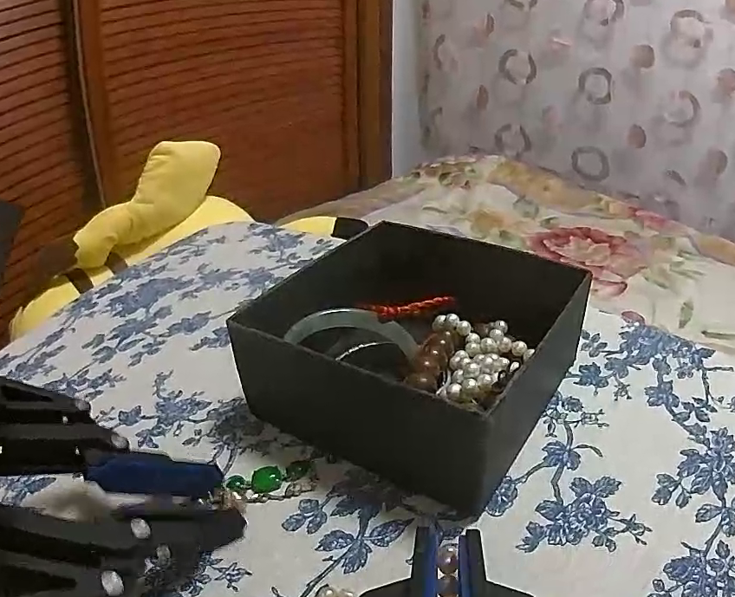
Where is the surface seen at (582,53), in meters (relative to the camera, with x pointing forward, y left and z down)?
(1.782, -0.759, -0.981)

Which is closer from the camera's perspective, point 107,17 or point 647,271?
point 107,17

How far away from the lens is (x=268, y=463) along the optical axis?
23.2 cm

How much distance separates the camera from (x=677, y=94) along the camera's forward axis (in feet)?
5.333

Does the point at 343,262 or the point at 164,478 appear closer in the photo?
the point at 164,478

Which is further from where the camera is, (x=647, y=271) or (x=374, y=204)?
(x=374, y=204)

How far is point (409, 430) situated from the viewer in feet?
0.628

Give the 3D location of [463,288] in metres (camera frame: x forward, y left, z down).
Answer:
(0.298, -0.053, -0.006)

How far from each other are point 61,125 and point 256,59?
44.2 centimetres

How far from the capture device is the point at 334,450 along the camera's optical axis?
0.756 feet

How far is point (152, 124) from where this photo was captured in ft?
2.975

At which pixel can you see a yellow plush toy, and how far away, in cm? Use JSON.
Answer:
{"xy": [172, 176], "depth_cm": 67.7}

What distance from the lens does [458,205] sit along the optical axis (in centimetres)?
123.4

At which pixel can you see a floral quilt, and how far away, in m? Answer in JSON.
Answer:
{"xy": [667, 246], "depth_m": 1.091}

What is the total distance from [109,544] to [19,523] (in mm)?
31

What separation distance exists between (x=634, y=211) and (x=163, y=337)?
1254mm

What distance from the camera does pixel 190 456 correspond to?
24.1 centimetres

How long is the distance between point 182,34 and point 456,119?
1540mm

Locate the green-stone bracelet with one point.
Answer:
[264,478]

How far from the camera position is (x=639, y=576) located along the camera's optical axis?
0.161 metres

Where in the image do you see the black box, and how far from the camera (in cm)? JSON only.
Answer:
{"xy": [381, 411], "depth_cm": 19.6}
